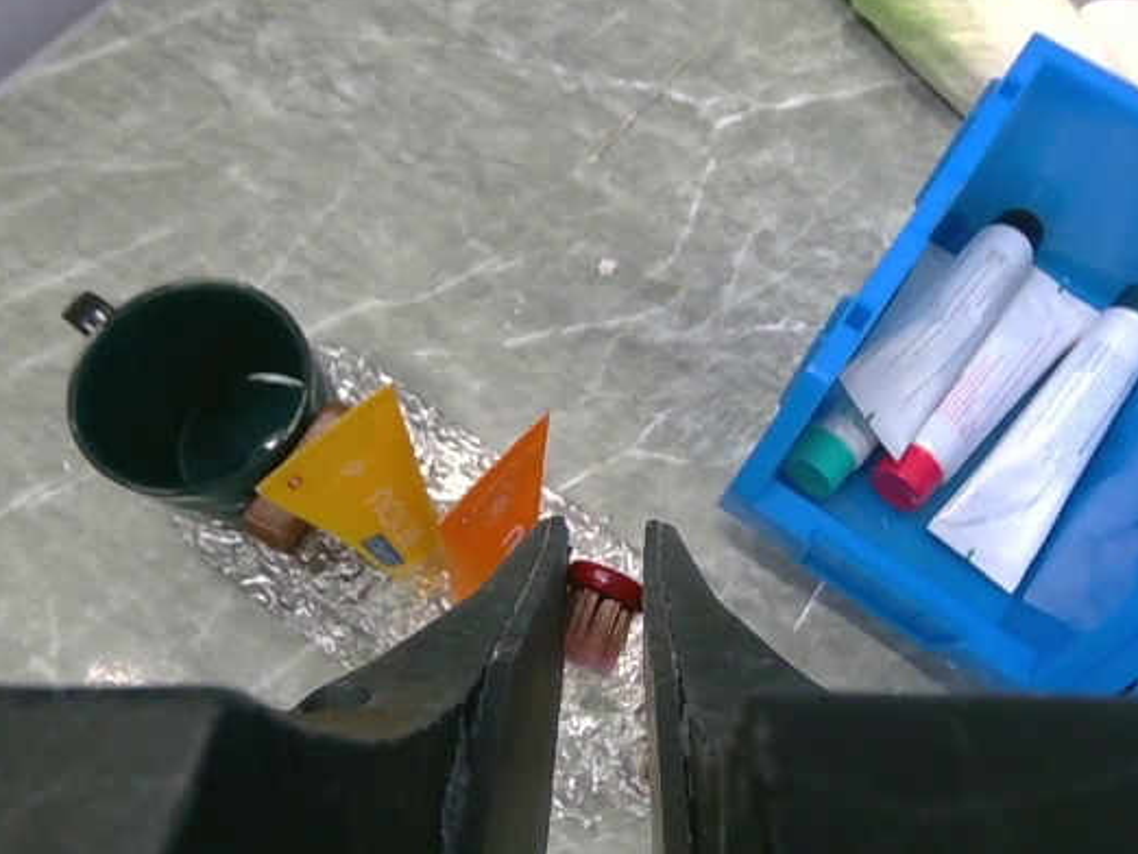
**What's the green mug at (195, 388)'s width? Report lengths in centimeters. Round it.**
In reality, the green mug at (195, 388) is 9 cm wide.

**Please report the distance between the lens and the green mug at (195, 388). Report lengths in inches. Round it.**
The distance from the camera to the green mug at (195, 388) is 15 in.

